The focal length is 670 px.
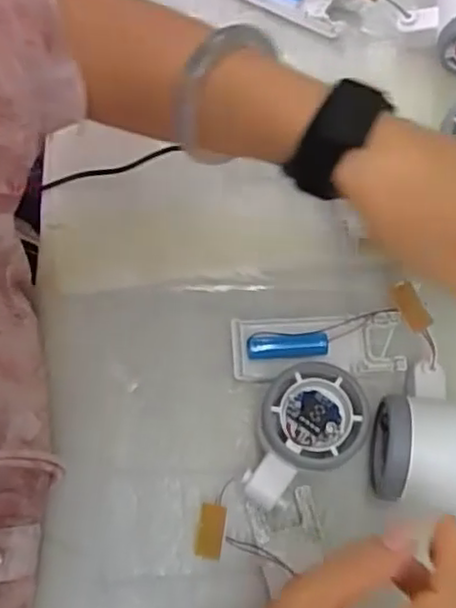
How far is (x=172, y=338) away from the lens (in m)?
0.423

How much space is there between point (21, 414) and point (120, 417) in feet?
0.223

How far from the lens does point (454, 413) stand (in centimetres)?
37.5

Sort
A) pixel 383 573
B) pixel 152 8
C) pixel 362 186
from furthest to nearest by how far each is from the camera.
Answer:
pixel 152 8
pixel 362 186
pixel 383 573

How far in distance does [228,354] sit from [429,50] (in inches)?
10.23

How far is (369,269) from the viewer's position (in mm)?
433

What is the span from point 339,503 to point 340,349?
9.2 centimetres

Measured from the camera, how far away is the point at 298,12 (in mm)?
502

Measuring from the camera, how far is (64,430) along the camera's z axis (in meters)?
0.406

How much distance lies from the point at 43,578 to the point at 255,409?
15.9 centimetres

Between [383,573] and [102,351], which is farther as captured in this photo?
[102,351]

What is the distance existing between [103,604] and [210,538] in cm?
7.6

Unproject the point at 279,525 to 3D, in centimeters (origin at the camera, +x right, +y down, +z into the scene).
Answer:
(3.0, 12.8, 38.6)

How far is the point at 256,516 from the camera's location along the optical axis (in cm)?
38.8

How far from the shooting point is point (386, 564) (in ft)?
0.900

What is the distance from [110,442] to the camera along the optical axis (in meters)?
0.405

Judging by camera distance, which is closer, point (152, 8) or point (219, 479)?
point (152, 8)

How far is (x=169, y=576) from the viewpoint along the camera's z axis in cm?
38.6

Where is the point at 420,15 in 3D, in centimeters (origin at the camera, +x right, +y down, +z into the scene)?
(13.1, -19.6, 46.4)

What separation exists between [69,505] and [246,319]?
0.515 ft

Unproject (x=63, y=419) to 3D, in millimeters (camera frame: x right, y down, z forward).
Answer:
(-101, 71, 407)

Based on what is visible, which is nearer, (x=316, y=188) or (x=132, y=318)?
(x=316, y=188)

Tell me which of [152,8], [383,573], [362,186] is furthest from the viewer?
[152,8]
